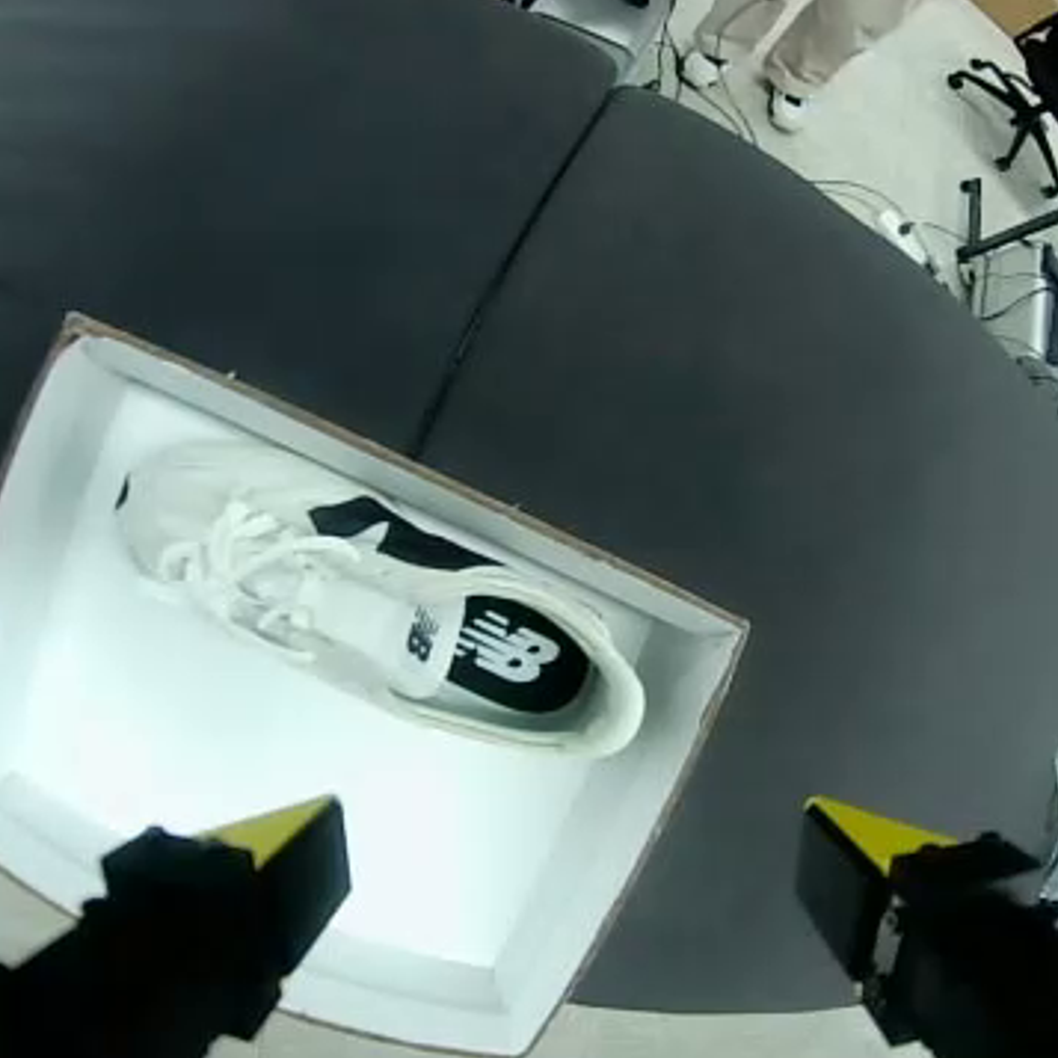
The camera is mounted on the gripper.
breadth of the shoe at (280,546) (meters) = 0.08
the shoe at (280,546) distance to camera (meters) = 0.26
